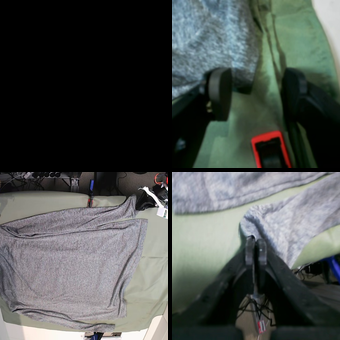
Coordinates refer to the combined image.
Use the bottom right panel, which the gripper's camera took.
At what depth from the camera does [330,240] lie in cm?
17.4

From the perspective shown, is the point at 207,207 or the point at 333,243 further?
the point at 333,243

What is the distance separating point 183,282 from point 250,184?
0.372 feet

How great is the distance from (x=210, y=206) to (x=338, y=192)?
0.181m

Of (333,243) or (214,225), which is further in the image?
(333,243)

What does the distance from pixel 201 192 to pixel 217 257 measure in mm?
60

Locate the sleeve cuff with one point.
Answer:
(254, 222)

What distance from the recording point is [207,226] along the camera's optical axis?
4.54 inches

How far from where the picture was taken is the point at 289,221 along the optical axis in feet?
0.489

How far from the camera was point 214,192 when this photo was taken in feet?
0.384

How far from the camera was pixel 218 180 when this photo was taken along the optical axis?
0.118 m

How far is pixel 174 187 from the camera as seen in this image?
0.345 feet

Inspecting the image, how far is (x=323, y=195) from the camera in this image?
17.2 cm

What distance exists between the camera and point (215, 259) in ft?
0.382

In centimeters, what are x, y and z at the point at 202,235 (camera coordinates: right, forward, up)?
(-4.8, 11.3, 1.8)

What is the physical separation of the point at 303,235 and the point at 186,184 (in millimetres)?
133

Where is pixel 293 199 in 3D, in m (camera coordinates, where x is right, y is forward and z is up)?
(0.045, 0.153, 0.068)
